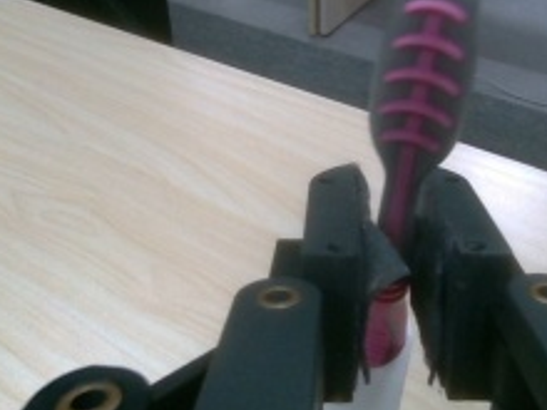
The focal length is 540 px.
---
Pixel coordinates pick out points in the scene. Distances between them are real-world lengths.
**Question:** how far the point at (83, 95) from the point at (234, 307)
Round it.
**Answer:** 34 centimetres

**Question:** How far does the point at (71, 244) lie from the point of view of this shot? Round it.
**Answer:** 28 centimetres

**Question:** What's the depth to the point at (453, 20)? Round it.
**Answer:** 7 centimetres

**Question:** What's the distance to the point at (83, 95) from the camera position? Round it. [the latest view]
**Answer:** 37 centimetres

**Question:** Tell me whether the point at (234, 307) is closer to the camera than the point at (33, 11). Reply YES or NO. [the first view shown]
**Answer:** YES

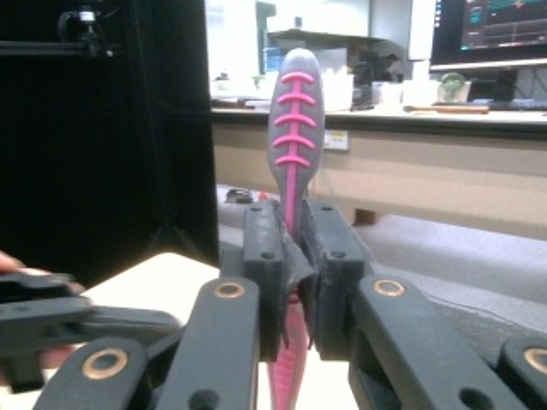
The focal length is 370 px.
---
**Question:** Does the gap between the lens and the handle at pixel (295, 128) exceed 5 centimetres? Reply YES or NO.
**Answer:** YES

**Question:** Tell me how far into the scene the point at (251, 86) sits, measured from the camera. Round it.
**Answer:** 211 centimetres

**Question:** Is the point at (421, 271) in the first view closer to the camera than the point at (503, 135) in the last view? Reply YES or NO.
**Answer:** YES

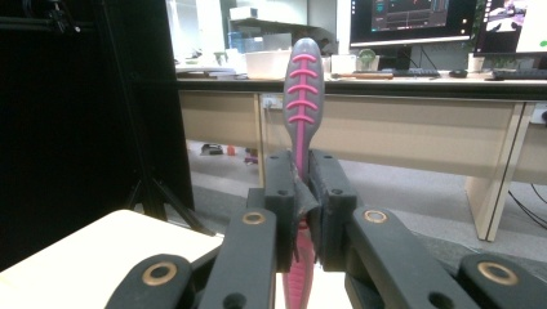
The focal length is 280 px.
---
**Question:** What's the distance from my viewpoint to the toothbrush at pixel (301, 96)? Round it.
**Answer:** 10 centimetres

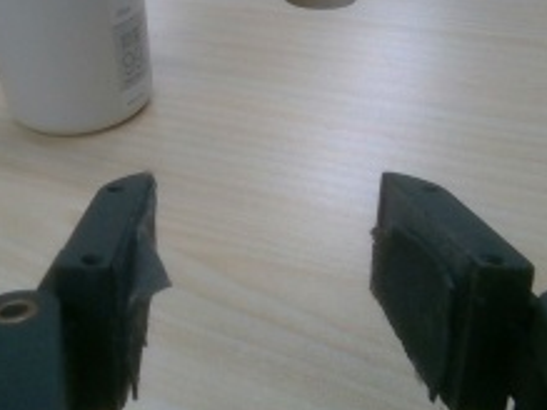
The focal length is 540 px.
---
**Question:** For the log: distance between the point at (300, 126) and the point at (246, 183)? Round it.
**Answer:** 5 centimetres

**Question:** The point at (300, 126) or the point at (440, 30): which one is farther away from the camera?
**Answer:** the point at (440, 30)

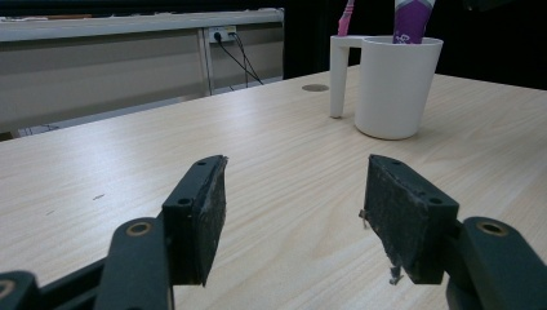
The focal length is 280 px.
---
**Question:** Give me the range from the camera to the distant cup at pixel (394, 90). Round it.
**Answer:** 27 centimetres

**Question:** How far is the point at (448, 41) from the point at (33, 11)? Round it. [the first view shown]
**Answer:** 48 centimetres

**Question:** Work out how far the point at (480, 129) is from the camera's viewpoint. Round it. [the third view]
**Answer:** 115 centimetres

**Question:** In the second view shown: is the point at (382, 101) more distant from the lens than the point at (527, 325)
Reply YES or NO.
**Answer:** YES

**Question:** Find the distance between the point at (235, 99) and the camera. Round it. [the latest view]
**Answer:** 45 centimetres

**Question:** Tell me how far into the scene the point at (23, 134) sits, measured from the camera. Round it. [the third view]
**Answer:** 102 centimetres

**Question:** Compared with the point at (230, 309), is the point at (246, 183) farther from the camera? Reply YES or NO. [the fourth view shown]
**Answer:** YES

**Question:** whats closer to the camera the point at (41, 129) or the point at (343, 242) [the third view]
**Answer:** the point at (343, 242)

